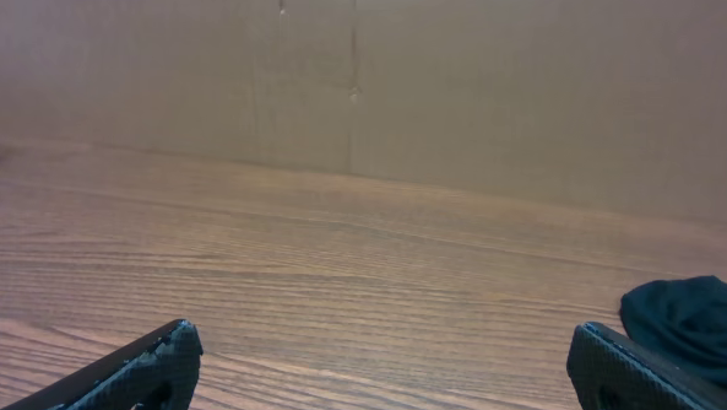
Prompt: Lateral offset, tool tip to the black garment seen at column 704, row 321? Tell me briefly.
Response: About 11.6 inches right.

Prompt: Project the fingertip-to-black garment vector onto the approach axis: how long is it? Tell me briefly.
Response: The black garment: 8.4 inches.

